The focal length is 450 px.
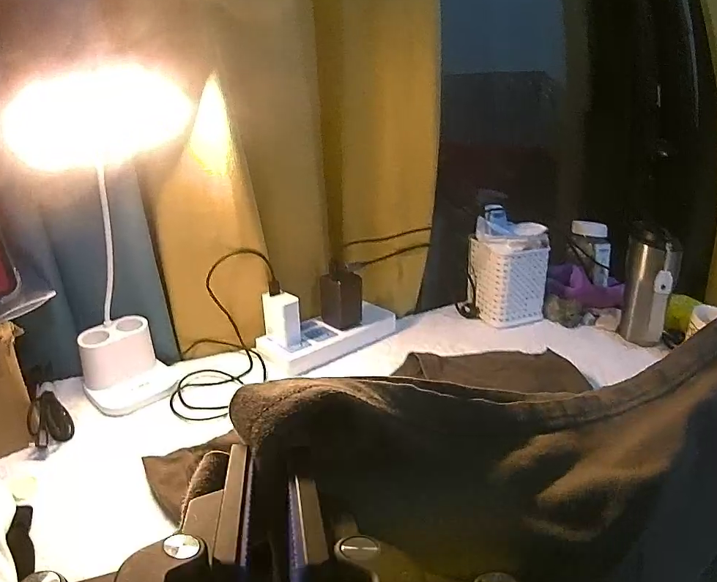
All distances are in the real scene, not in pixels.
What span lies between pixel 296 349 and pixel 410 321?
0.201 metres

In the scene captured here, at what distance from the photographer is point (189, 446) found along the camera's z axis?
0.371 meters

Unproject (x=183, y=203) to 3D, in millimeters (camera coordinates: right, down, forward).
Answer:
(-190, -101, 467)

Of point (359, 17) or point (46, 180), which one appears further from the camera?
point (359, 17)

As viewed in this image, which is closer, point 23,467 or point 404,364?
point 23,467

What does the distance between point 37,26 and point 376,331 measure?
550mm

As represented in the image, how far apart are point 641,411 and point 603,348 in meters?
0.500

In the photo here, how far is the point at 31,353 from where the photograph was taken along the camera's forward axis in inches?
17.19

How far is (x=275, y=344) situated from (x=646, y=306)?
518 millimetres

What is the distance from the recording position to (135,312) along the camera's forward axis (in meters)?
0.498

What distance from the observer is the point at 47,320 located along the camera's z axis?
17.12 inches

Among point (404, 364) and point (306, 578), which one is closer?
point (306, 578)

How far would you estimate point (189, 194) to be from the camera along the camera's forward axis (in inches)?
18.25

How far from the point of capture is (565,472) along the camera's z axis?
0.398ft

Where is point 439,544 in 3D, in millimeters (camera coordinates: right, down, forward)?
(25, 67, 107)

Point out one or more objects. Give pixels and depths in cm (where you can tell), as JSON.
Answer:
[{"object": "lit desk lamp", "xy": [119, 353], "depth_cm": 45.8}, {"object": "white power strip", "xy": [324, 335], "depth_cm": 57.0}, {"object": "coiled black cable", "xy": [216, 374]}]

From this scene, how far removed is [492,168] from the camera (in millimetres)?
770

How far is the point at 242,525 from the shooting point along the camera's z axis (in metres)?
0.077
